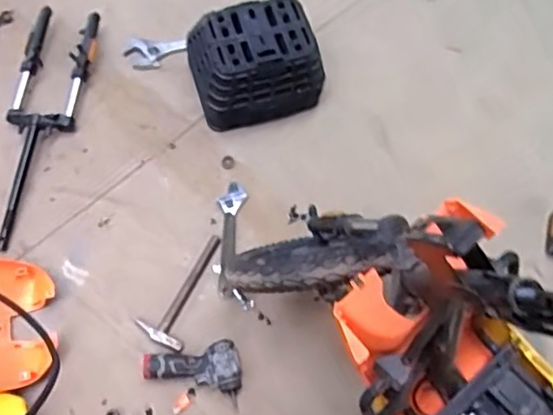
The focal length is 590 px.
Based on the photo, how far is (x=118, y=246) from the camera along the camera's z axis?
4.576 ft

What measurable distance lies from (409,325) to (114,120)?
98.9 cm

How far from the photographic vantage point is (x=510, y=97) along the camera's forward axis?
1967mm

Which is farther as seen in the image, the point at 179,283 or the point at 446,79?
the point at 446,79

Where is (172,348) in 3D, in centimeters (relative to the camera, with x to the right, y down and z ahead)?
(-22.6, 30.5, 127.5)

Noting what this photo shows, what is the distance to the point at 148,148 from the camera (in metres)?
1.50

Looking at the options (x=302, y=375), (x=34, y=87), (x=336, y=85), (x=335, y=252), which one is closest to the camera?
(x=335, y=252)

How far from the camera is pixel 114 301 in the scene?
1339 mm

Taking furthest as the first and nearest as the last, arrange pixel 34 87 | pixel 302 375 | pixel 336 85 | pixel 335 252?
1. pixel 336 85
2. pixel 34 87
3. pixel 302 375
4. pixel 335 252

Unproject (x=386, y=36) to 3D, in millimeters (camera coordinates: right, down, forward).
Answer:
(339, -527, 1832)

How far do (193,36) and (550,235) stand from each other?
1.00 metres

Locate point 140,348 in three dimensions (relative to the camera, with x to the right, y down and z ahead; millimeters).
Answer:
(-299, 309, 1285)

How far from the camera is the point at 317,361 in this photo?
1.31 metres

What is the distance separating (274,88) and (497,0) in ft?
3.28

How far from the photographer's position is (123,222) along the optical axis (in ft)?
4.66

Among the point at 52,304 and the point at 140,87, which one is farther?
the point at 140,87

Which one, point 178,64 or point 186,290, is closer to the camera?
point 186,290

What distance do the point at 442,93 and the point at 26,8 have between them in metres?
1.28

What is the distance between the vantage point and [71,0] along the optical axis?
1618mm

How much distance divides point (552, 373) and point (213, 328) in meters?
0.67

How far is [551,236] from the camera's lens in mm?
1471

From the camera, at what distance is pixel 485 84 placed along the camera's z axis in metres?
1.95

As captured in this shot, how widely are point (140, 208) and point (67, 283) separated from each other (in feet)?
0.82
